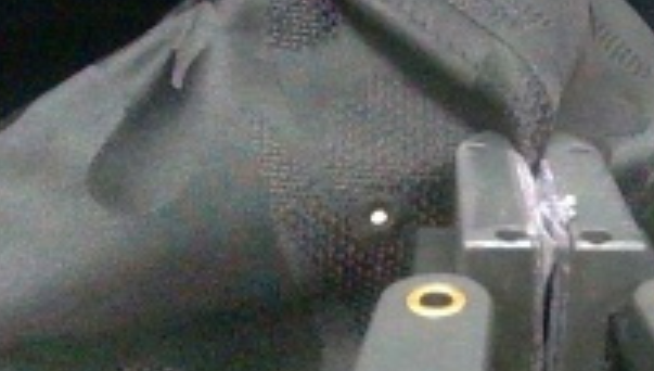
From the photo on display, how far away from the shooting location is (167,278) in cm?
11.9

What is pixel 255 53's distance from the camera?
0.14m

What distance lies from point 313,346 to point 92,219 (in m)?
0.04

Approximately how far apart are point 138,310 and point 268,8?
0.213 feet

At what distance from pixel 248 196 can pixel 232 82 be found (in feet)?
0.09

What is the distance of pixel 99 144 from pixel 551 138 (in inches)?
3.31

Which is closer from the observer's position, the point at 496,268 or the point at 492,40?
the point at 496,268

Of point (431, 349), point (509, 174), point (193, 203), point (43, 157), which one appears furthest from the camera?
point (43, 157)

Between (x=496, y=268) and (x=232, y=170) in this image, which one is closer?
(x=496, y=268)

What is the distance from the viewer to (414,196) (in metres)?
0.12

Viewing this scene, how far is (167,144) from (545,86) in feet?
0.23

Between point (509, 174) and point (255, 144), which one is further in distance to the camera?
point (255, 144)

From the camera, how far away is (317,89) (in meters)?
0.14

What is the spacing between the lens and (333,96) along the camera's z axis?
137mm

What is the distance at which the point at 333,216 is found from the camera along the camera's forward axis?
0.12 m

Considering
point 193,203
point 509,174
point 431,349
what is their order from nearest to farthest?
1. point 431,349
2. point 509,174
3. point 193,203

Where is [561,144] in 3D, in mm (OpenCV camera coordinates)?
(42, -7, 122)

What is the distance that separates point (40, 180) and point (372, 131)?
6.1cm

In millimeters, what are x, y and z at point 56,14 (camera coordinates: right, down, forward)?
(-420, -273, 1201)

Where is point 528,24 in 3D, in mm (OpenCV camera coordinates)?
(43, -35, 147)

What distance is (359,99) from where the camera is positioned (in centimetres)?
13.5

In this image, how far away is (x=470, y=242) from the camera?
81 millimetres

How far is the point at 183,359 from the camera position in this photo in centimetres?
12.5
